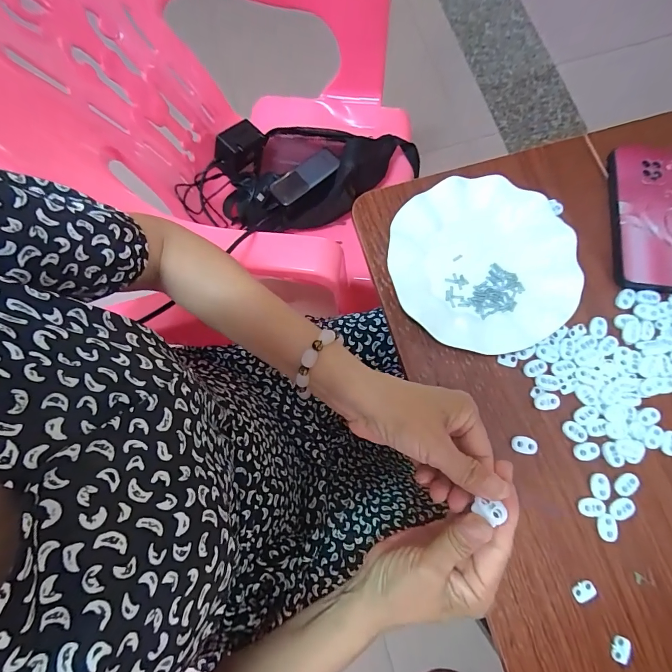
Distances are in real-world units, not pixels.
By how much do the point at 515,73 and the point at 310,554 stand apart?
137.9cm

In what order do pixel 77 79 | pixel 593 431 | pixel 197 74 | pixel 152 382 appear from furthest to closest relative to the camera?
pixel 197 74 > pixel 77 79 > pixel 593 431 > pixel 152 382

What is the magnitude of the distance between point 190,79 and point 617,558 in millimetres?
816

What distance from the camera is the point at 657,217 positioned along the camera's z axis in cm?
39.2

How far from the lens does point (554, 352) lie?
365 millimetres

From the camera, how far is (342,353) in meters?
0.277

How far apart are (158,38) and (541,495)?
76.4 cm

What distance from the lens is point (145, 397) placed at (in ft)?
0.681

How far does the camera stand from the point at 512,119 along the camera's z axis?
3.641 ft

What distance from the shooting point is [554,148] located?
427mm

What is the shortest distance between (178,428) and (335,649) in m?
0.201

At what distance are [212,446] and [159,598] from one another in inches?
3.85

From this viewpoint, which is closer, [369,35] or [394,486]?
[394,486]

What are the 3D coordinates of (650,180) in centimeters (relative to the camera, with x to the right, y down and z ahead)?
(34.6, -17.2, 40.3)

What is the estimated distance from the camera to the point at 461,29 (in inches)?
45.73

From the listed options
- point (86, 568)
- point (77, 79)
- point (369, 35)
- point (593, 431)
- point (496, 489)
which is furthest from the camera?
point (369, 35)

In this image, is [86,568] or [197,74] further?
[197,74]

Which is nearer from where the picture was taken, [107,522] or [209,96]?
[107,522]

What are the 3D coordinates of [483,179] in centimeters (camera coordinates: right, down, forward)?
(15.7, -16.7, 39.1)

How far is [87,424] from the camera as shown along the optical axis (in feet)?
0.596

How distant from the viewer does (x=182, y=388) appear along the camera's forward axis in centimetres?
23.3

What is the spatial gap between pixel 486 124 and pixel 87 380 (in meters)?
1.367

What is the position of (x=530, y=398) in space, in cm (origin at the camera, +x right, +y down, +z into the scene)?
(19.0, 6.1, 35.8)
